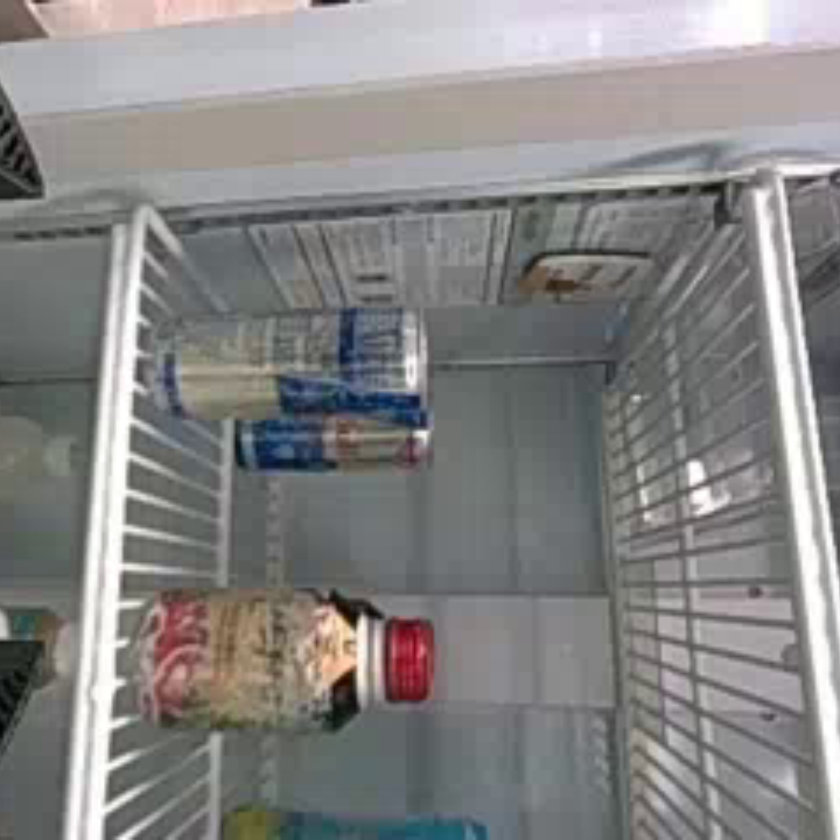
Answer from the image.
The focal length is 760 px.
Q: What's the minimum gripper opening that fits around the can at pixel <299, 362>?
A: ~0.048 metres
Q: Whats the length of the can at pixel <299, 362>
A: ~0.130 metres
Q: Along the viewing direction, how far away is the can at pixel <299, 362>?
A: ~0.353 metres
